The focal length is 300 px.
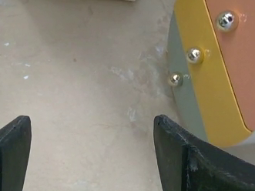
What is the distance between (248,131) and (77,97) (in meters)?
0.26

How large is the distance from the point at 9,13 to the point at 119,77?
0.750 feet

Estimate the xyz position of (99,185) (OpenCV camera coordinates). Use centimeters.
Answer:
(-4.1, 13.2, 44.3)

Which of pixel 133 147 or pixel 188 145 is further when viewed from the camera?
pixel 133 147

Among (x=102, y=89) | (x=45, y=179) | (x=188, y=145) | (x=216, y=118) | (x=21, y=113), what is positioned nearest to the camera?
(x=188, y=145)

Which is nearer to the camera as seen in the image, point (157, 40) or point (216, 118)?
point (216, 118)

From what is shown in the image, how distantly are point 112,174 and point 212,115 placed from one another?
172 mm

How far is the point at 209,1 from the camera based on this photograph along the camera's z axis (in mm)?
364

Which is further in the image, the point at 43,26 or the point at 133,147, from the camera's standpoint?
the point at 43,26

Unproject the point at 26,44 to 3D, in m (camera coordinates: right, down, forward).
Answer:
(-0.173, -0.088, 0.502)

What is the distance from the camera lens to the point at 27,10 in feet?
1.73

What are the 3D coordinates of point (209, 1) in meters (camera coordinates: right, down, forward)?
(0.096, -0.111, 0.365)

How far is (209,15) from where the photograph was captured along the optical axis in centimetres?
36.7

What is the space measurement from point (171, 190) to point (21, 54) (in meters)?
0.43

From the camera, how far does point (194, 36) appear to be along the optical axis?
402mm

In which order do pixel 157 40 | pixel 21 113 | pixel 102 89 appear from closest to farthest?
pixel 21 113 → pixel 102 89 → pixel 157 40

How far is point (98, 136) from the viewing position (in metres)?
0.47

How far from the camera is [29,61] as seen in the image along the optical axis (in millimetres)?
492

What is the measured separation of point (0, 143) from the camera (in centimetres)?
10.1

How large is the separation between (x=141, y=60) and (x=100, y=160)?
18.7 cm

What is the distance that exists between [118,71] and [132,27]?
0.315 ft

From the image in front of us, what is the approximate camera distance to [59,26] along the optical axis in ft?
1.73

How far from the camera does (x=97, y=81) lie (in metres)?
0.50
